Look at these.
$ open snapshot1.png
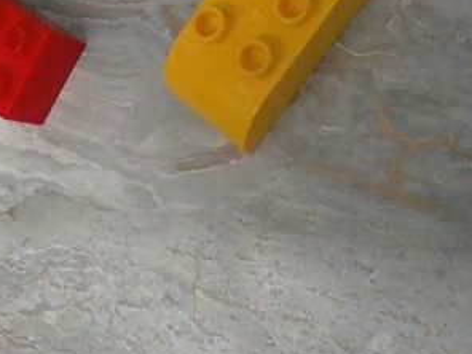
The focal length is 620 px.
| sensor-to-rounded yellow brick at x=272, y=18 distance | 6.3 inches |
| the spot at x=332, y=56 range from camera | 6.9 inches |
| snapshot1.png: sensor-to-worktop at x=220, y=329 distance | 7.2 inches |
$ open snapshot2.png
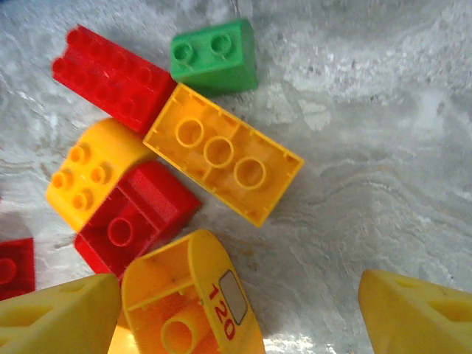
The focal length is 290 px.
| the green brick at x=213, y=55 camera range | 4.5 inches |
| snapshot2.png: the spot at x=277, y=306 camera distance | 5.1 inches |
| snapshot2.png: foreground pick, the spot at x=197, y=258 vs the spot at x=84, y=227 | the spot at x=197, y=258 |
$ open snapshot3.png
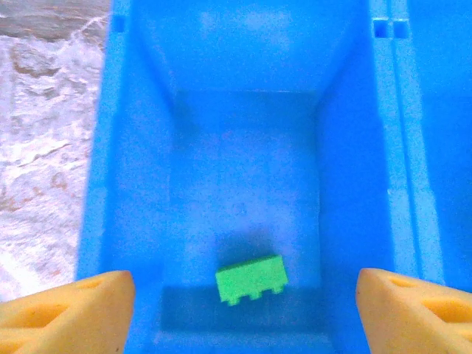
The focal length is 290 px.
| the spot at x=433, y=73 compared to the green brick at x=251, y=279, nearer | the green brick at x=251, y=279 |
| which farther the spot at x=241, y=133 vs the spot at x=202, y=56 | the spot at x=241, y=133 |
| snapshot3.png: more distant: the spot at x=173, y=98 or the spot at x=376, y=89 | the spot at x=173, y=98 |
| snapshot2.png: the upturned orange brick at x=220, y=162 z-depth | 4.9 inches |
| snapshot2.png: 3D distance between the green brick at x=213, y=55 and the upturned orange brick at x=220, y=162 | 1.7 inches |
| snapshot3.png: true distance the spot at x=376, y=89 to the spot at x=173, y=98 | 6.6 inches |
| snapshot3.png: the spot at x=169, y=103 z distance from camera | 9.5 inches |
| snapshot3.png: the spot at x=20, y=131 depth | 10.1 inches |
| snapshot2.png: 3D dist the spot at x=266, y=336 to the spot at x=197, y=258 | 2.2 inches |
